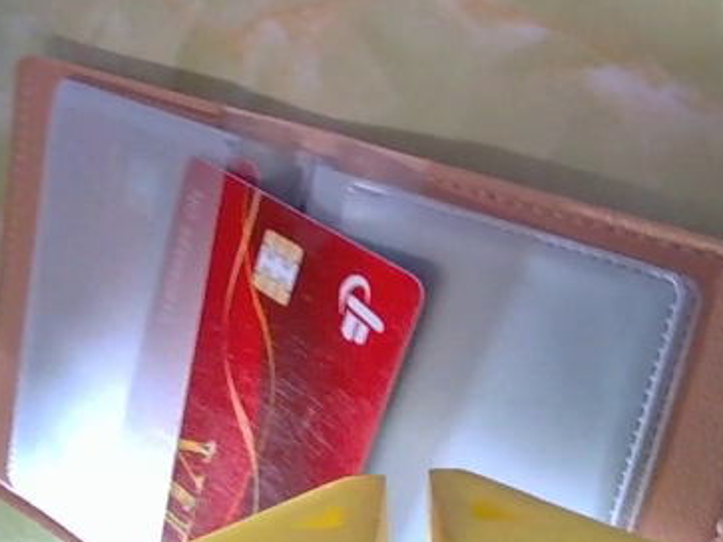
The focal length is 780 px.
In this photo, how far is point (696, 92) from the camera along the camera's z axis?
106 millimetres

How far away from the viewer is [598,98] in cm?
11.3

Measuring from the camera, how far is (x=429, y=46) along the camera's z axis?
0.413 ft

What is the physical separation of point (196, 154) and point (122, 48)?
0.03 metres

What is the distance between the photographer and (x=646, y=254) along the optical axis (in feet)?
0.36

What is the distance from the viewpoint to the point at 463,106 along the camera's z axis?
0.407 ft

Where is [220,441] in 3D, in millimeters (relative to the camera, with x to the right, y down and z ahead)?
(-27, 32, 154)

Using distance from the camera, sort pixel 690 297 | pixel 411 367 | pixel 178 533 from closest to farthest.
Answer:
pixel 690 297 → pixel 411 367 → pixel 178 533

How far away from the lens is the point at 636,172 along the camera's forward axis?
0.11 m

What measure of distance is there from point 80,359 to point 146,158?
49mm

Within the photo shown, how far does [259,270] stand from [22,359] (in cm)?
8.0

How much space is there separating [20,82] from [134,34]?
0.04 meters

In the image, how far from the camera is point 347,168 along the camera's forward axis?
132 millimetres

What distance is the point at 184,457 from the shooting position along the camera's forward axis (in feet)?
0.52

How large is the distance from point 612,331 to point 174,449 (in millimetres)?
93

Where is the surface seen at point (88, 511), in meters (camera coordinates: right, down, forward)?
(-0.060, 0.052, 0.177)

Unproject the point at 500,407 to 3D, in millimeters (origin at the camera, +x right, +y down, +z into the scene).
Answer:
(22, 21, 122)

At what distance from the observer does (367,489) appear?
3.44 inches

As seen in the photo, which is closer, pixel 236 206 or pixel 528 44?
pixel 528 44

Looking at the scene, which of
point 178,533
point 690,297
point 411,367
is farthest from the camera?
point 178,533

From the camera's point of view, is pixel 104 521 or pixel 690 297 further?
pixel 104 521

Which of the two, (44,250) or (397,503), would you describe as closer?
(397,503)

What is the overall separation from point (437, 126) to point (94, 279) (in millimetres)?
85
